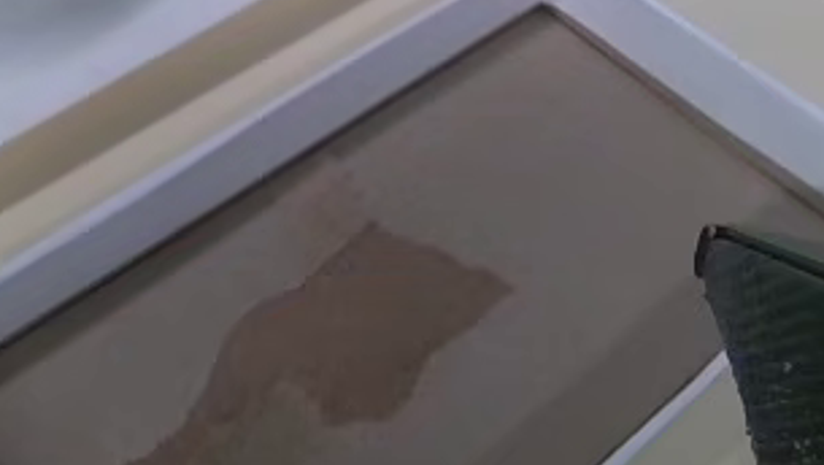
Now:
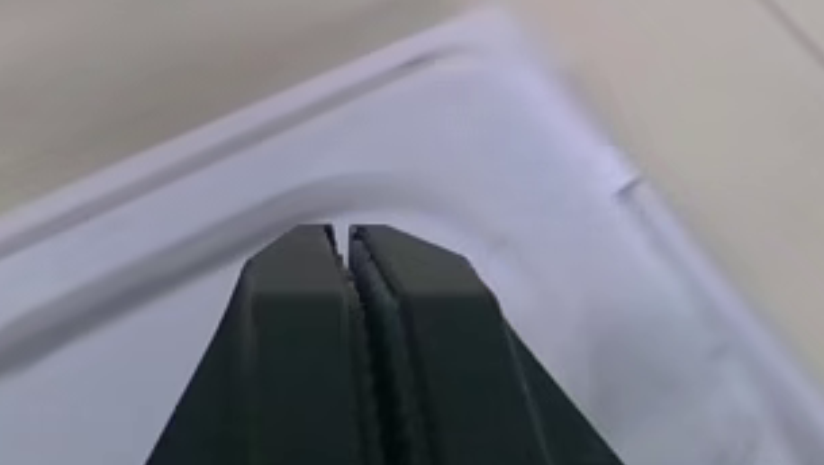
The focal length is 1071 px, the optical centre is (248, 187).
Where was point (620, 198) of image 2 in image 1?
moved
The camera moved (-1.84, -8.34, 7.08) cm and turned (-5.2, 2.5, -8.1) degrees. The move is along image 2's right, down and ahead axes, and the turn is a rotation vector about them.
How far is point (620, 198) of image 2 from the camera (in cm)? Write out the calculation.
In image 1: it moved, so can't triangulate
Depth by eye ≈ 17.7 cm
